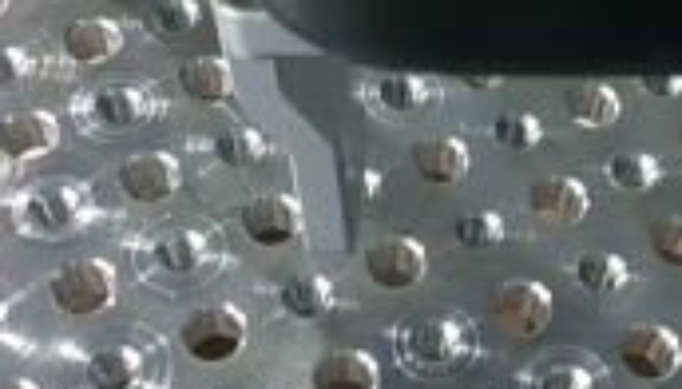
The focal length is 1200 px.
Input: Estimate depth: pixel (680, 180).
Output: 190 millimetres
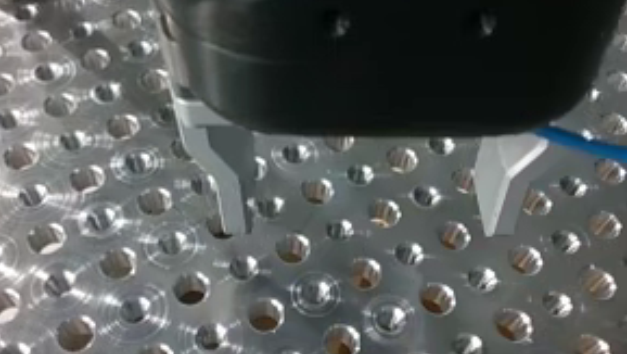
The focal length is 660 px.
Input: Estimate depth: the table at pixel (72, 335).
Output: 159 millimetres
